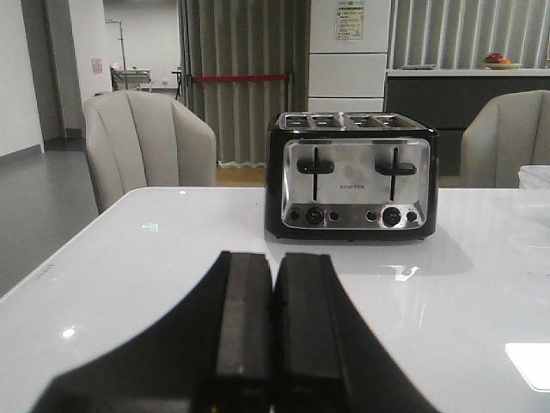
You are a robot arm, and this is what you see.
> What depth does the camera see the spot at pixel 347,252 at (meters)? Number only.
0.614
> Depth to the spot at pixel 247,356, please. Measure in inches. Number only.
2.9
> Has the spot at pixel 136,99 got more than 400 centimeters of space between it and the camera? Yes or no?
No
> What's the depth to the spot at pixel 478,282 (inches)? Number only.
21.0
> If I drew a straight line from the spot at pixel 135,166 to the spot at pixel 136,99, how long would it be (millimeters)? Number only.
235
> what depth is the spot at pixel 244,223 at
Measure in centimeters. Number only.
72.3
